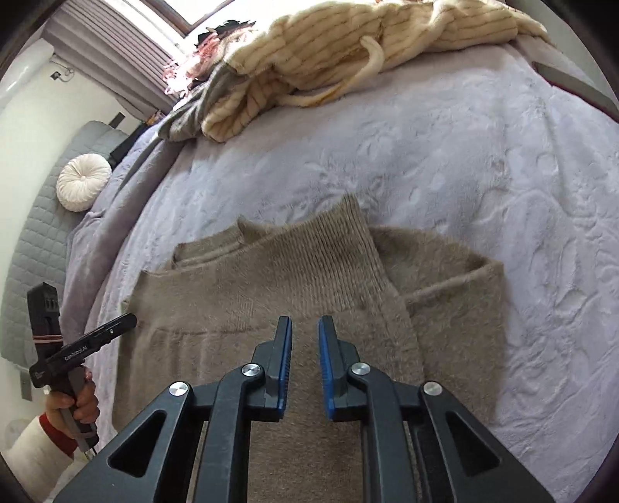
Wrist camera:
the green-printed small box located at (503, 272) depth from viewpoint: not found
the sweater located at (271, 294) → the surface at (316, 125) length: 18.4 cm
